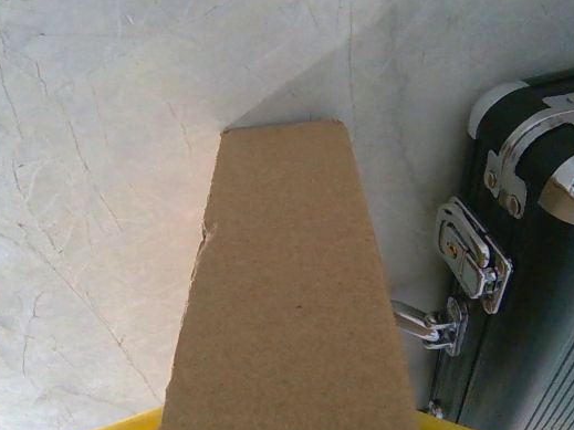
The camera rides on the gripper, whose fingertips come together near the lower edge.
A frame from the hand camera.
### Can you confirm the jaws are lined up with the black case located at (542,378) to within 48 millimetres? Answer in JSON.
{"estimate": false}

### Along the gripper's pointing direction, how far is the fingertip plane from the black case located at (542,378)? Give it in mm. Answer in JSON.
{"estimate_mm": 54}

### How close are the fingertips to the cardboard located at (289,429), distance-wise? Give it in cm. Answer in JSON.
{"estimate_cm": 2.8}

